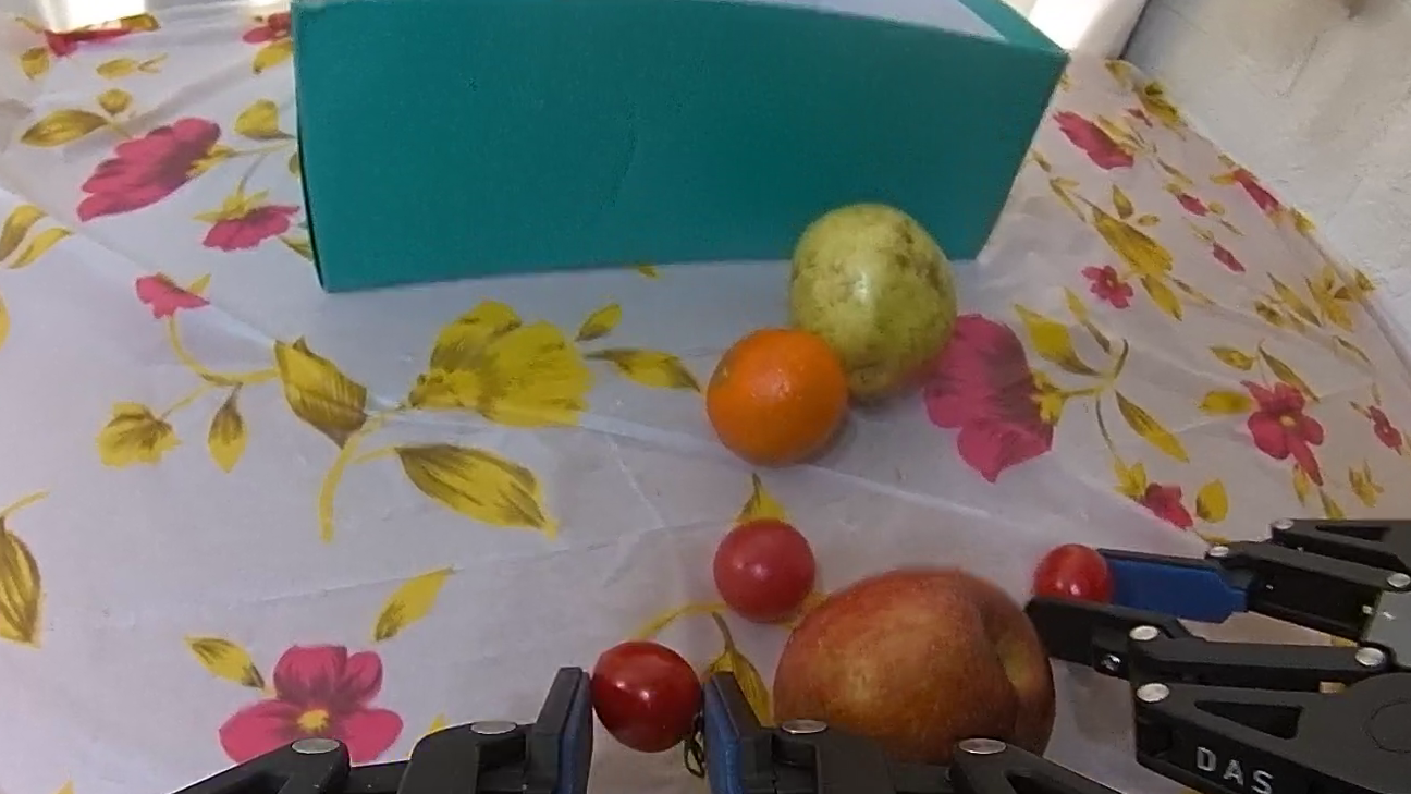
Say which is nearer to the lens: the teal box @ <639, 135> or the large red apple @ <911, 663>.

the large red apple

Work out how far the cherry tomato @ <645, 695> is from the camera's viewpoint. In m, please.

0.137m

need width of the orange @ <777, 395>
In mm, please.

43mm

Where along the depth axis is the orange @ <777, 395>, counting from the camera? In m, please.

0.224m

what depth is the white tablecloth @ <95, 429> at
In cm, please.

21.6cm

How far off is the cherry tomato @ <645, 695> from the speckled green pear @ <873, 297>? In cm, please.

15.1cm

